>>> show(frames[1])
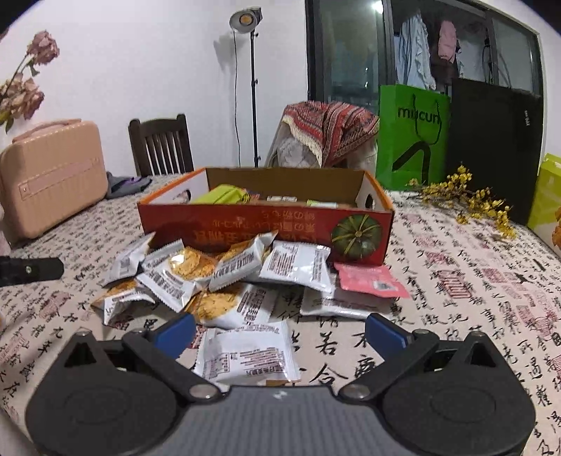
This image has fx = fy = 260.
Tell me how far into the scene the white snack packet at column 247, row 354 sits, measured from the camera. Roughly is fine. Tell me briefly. Approximately 17 cm.
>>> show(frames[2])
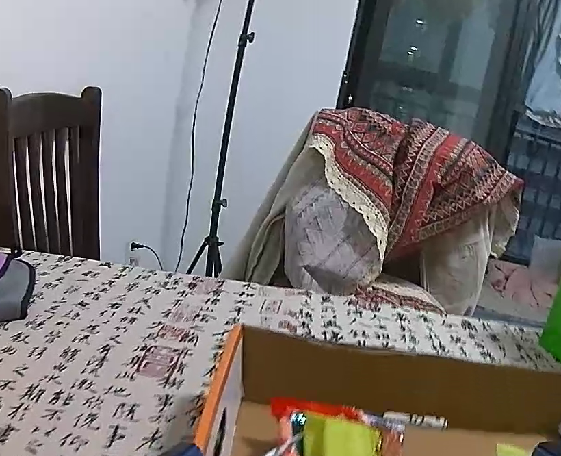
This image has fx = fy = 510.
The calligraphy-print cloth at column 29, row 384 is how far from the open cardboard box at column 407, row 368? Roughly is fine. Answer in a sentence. The distance is about 33 cm.
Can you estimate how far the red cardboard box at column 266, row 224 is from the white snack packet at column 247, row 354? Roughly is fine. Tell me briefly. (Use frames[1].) 17 cm or so.
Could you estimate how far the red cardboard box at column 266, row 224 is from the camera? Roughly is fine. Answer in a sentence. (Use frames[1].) The red cardboard box at column 266, row 224 sits about 30 cm away.
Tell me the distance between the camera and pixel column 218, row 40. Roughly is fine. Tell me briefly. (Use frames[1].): Maybe 129 cm.
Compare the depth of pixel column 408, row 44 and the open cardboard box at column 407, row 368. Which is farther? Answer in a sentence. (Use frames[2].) Pixel column 408, row 44 is more distant.
